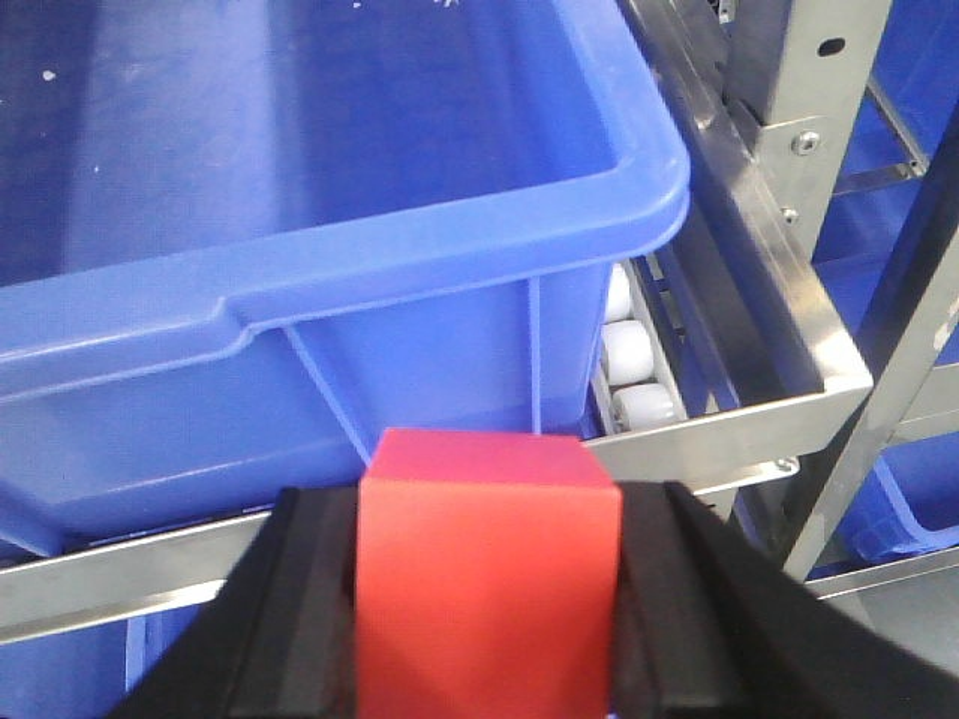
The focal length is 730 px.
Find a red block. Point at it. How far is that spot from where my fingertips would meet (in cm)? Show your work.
Where the fingertips would meet: at (484, 519), depth: about 12.0 cm
Red block: at (487, 553), depth: about 9.5 cm
Ahead = object depth - fingertip depth = 9.5 - 12.0 = -2.5 cm
Right of the fingertips: about 0.0 cm
Down from the fingertips: about -0.2 cm
Straight-line distance = sqrt(ahead^2 + right^2 + down^2) = sqrt((-2.5)^2 + 0.0^2 + (-0.2)^2) = 2.5 cm
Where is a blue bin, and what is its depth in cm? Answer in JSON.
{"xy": [271, 303], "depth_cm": 17.6}
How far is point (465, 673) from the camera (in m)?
0.097
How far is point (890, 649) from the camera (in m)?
0.076
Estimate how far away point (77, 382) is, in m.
0.175
